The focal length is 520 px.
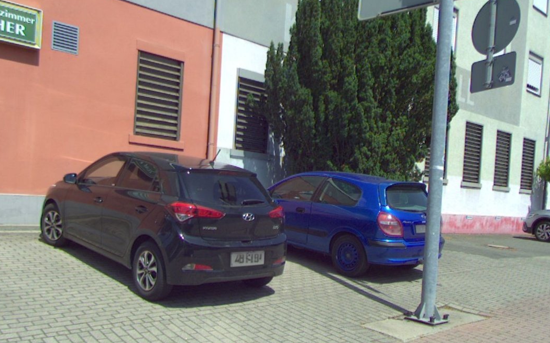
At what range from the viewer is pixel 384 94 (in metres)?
10.7

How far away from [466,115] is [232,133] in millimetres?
10225

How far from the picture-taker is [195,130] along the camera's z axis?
10412 millimetres

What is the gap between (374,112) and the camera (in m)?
9.83

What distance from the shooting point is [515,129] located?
822 inches

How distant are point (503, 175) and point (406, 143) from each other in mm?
11854

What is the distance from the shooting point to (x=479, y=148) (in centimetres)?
1921

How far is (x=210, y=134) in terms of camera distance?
10.6 metres

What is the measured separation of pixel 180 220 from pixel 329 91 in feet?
18.7

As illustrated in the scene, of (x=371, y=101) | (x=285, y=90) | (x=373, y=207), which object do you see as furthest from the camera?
(x=285, y=90)

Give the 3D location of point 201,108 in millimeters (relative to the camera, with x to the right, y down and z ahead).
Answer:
(-1496, -1228, 10534)

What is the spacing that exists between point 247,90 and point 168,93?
2061 mm

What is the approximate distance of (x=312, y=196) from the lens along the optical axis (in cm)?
826

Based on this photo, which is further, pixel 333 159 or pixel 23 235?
pixel 333 159

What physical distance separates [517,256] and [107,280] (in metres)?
8.92

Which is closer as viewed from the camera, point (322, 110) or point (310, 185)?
point (310, 185)

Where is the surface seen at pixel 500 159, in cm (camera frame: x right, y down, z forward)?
(842, -41, 2020)

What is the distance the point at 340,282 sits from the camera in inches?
279

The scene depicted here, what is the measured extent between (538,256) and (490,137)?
842 centimetres

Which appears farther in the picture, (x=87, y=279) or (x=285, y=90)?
(x=285, y=90)

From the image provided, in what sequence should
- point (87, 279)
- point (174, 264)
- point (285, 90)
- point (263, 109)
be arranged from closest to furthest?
point (174, 264) < point (87, 279) < point (285, 90) < point (263, 109)

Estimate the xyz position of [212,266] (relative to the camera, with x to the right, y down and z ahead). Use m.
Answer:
(-0.64, 0.94, 5.24)

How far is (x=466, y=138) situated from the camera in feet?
59.6
